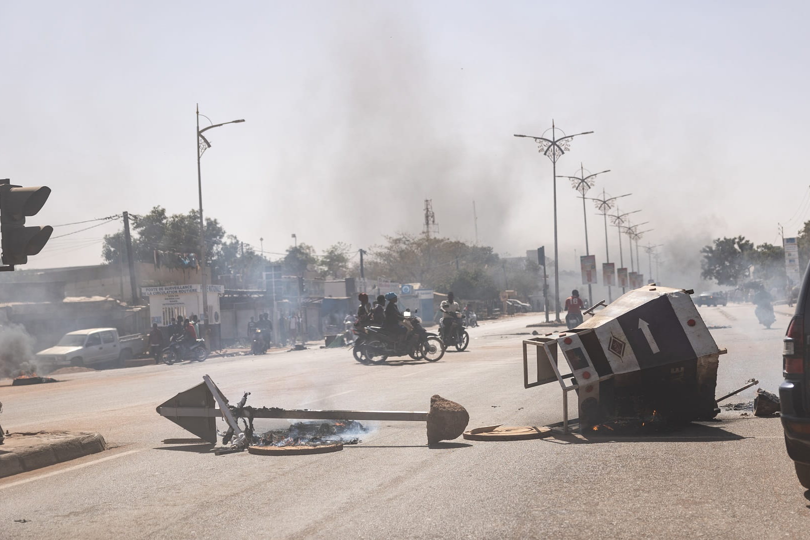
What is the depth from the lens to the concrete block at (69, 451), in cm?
839.1
